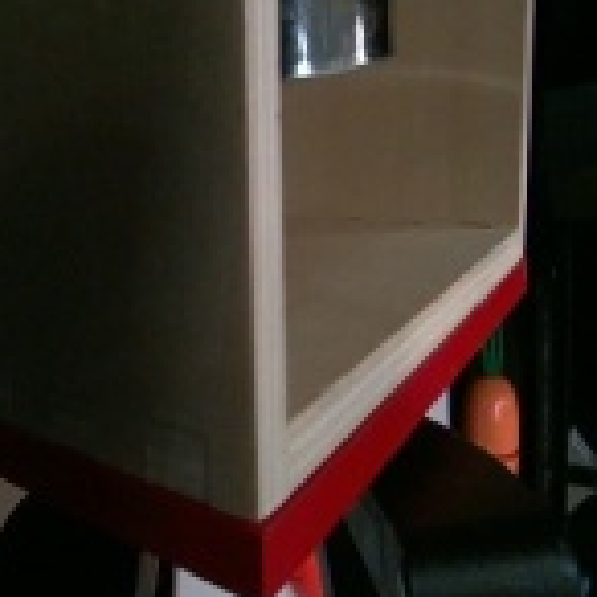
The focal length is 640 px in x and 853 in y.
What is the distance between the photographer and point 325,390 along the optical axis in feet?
0.254

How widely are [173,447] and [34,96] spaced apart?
0.034m

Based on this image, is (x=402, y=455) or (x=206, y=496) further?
(x=402, y=455)

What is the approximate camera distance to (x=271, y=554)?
2.63 inches

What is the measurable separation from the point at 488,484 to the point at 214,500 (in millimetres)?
41

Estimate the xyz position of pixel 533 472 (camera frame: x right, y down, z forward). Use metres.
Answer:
(0.189, 0.106, 0.548)

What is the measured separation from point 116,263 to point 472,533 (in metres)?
0.048

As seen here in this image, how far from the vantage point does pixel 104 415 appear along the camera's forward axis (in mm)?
73

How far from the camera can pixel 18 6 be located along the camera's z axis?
0.069 meters

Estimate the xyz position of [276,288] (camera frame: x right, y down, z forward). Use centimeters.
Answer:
(-0.2, -0.1, 6.3)

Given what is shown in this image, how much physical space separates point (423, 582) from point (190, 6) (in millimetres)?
56

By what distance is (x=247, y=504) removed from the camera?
0.214 ft

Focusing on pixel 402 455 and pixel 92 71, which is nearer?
pixel 92 71

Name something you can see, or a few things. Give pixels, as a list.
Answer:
- metal cutter (325, 26)

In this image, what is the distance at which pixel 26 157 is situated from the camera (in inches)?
2.85

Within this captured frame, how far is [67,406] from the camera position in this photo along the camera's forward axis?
0.249 ft

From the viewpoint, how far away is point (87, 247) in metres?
0.070
